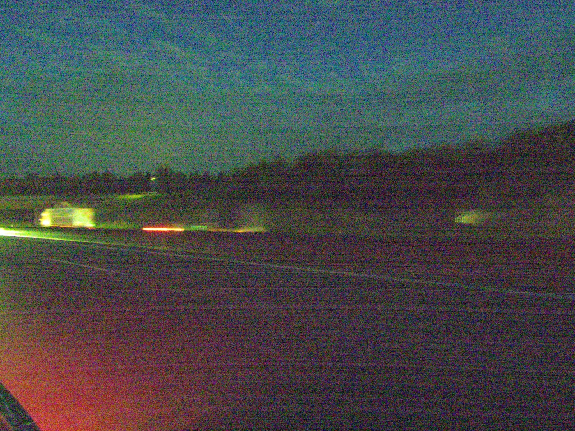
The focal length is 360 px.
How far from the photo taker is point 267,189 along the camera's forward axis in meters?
48.1

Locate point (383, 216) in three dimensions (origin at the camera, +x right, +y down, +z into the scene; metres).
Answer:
(9.85, 0.12, 36.92)

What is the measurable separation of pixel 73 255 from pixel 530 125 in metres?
36.3

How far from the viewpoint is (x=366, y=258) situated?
10361 mm

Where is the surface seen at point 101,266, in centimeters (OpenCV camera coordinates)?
(-600, 160, 1147)

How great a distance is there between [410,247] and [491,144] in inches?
1194

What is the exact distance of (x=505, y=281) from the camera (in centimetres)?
785

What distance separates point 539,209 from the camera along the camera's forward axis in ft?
93.5

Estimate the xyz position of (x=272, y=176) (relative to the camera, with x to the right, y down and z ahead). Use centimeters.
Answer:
(-232, -594, 5625)

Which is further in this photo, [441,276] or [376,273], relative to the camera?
[376,273]

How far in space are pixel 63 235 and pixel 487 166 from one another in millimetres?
37034

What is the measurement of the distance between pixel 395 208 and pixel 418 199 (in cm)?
257

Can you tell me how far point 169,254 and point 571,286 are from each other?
43.1 feet

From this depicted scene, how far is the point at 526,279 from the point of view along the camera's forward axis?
7.75 meters

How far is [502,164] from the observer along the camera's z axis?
1220 inches

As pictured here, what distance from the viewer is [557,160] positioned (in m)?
28.3

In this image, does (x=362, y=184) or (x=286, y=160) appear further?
(x=286, y=160)

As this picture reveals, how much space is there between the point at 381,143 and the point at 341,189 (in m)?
8.37

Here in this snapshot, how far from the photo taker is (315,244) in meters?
11.6

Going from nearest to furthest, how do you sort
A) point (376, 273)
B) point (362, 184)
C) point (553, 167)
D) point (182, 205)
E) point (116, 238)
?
1. point (376, 273)
2. point (116, 238)
3. point (553, 167)
4. point (362, 184)
5. point (182, 205)

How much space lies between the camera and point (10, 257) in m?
14.9

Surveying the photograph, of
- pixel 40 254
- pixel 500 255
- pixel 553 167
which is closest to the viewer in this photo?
pixel 500 255
